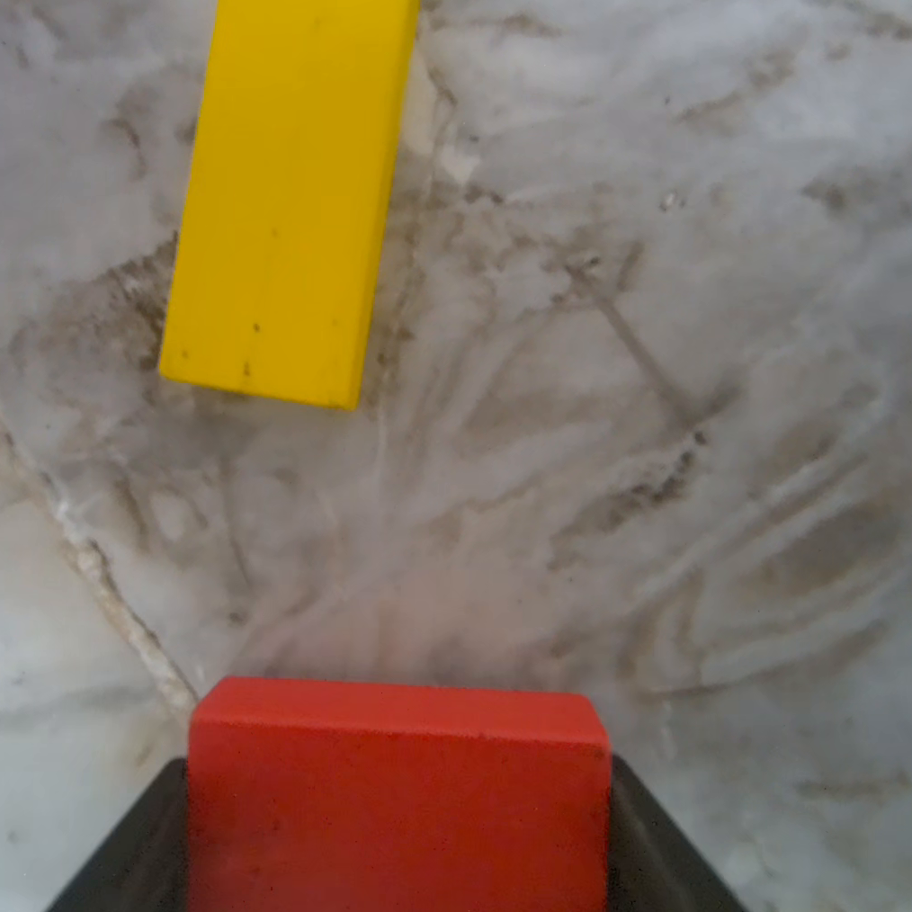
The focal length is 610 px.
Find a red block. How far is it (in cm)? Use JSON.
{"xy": [398, 813], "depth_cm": 8.5}
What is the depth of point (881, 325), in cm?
10.1
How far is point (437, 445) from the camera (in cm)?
10.4
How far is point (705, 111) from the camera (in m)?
0.10
